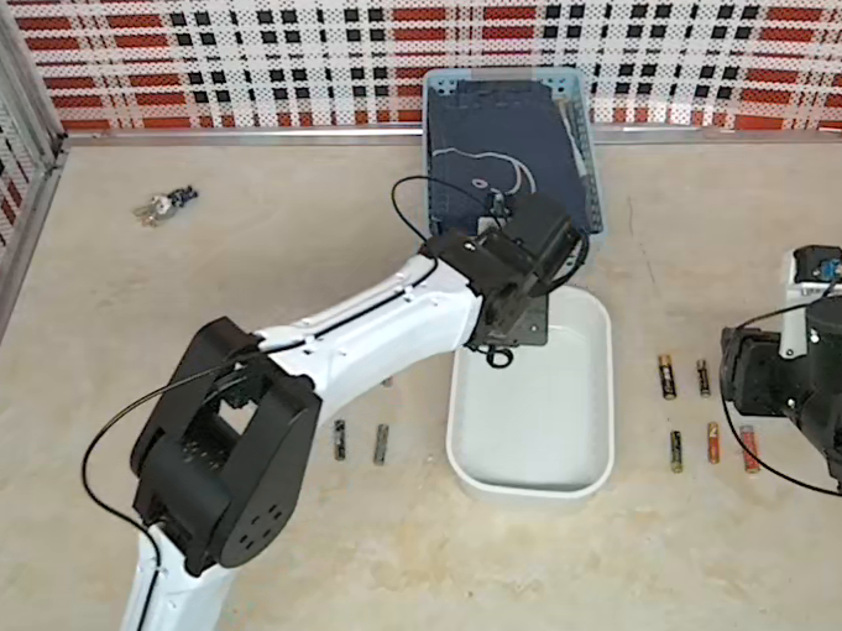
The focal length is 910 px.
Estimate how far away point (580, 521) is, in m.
0.900
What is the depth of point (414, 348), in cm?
63.4
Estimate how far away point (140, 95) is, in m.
1.249
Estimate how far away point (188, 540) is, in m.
0.548
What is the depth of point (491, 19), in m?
1.172
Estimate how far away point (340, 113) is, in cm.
127.6
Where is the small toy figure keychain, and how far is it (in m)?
(151, 212), 1.130 m
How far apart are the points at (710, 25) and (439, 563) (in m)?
0.741
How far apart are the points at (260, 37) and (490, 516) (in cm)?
66.3
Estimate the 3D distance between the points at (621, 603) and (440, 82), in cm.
68.1
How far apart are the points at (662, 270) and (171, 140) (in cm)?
69.7
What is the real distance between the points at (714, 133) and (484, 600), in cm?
72.8
